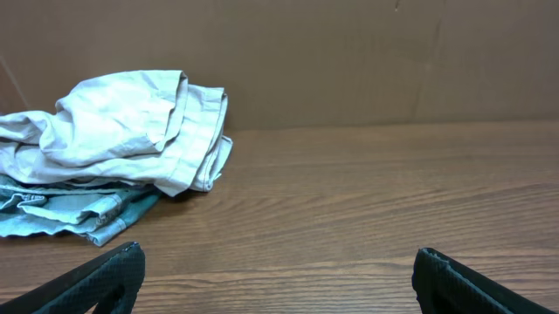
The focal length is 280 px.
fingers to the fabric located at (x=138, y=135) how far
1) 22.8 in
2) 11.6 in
2)
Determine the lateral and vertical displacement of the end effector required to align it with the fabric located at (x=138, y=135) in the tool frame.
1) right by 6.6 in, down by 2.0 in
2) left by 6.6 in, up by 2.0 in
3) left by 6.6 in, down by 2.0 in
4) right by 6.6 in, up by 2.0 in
3)
